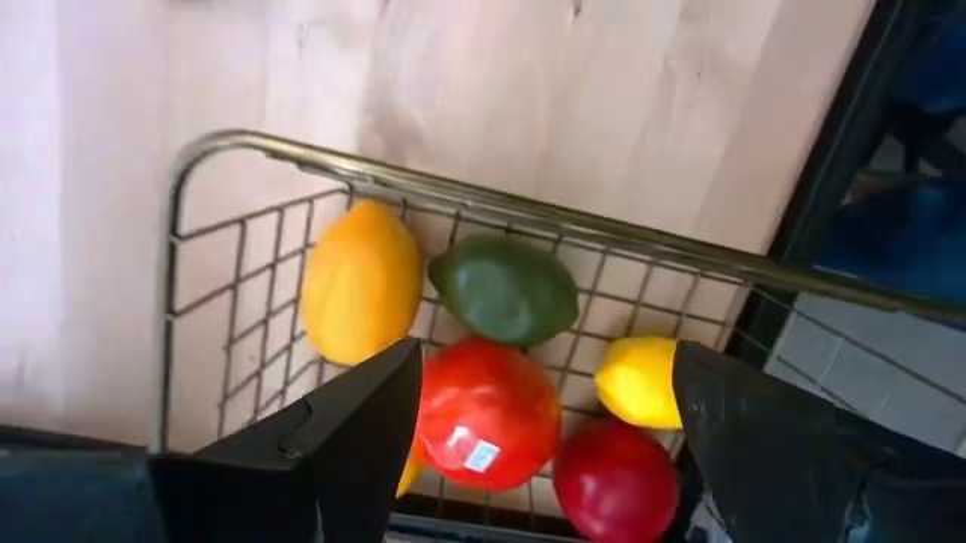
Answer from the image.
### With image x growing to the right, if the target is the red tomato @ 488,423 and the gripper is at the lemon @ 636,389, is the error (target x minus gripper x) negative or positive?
negative

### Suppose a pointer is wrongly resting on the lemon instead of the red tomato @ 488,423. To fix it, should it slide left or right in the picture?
left

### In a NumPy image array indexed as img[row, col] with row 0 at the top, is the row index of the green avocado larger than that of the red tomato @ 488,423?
no

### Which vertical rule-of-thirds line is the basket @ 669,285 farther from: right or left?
left

